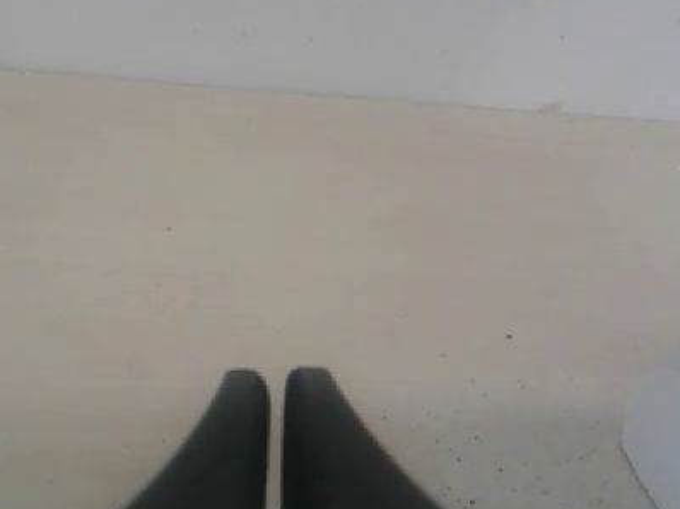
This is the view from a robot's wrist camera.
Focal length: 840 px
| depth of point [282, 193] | 54.9 centimeters. |
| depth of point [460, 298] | 48.5 centimeters. |
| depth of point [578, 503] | 37.1 centimeters. |
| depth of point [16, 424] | 35.0 centimeters. |
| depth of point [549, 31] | 69.2 centimeters. |
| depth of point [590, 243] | 56.2 centimeters. |
